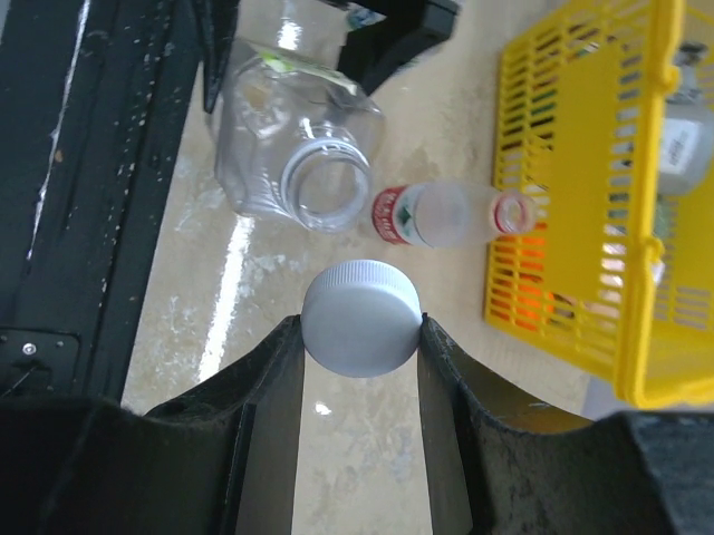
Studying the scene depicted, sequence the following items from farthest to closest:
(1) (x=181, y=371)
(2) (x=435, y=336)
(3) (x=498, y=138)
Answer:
(3) (x=498, y=138)
(2) (x=435, y=336)
(1) (x=181, y=371)

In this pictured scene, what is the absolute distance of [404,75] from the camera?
0.523m

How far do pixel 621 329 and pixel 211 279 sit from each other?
0.399 meters

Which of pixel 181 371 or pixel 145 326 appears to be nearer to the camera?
pixel 181 371

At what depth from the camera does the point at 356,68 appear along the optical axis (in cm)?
28.7

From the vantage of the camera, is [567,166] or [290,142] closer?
[290,142]

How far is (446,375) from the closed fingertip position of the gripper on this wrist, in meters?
0.050

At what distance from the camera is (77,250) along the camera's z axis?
38.6 cm

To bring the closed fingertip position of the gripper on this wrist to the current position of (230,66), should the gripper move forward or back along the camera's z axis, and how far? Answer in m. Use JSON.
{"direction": "forward", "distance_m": 0.086}

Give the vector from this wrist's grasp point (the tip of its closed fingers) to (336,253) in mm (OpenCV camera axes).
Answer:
(-32, -42, 357)

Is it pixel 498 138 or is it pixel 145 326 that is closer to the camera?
pixel 145 326

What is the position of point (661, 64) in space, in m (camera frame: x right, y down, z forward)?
(0.247, -0.176, 0.363)

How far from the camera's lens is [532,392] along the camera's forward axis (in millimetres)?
91

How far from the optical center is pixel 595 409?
73 mm

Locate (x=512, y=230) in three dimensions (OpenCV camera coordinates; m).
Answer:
(0.109, -0.033, 0.327)

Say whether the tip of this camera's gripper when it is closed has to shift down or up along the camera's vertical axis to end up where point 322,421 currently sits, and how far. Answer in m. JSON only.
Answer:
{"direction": "down", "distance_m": 0.158}

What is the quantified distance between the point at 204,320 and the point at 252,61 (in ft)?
0.983

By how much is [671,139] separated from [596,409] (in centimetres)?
57.0

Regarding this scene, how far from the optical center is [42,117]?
14.30 inches

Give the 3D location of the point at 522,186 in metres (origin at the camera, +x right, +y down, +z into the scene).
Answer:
(0.193, -0.108, 0.539)

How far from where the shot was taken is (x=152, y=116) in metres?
0.406

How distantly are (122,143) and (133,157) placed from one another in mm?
15

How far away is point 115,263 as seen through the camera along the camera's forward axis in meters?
0.407

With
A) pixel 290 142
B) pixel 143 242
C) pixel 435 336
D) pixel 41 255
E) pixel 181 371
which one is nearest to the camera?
pixel 181 371

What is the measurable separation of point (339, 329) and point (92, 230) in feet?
1.154

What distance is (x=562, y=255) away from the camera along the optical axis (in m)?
0.480

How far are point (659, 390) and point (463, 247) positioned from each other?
27.3 cm
